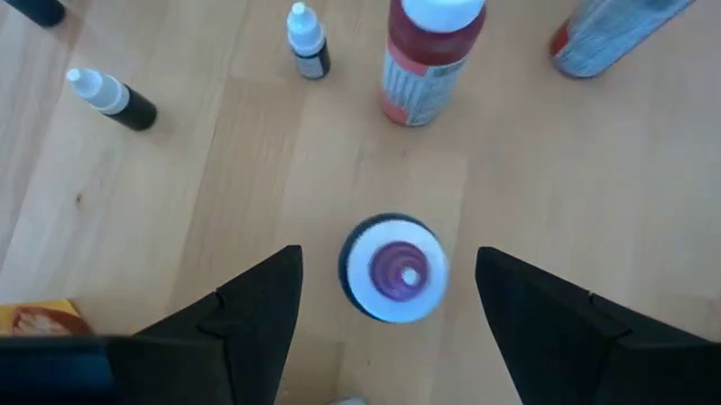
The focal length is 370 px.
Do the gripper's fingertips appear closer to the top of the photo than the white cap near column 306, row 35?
no
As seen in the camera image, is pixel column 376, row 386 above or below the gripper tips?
below
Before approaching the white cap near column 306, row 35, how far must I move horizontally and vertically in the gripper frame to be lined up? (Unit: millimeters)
left by 35 millimetres / up by 68 millimetres
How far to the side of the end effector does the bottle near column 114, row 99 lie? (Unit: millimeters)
left by 129 millimetres
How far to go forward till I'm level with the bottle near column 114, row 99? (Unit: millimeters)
85 millimetres
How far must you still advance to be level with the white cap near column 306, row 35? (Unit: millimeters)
92 millimetres
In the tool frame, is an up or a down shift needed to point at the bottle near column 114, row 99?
up
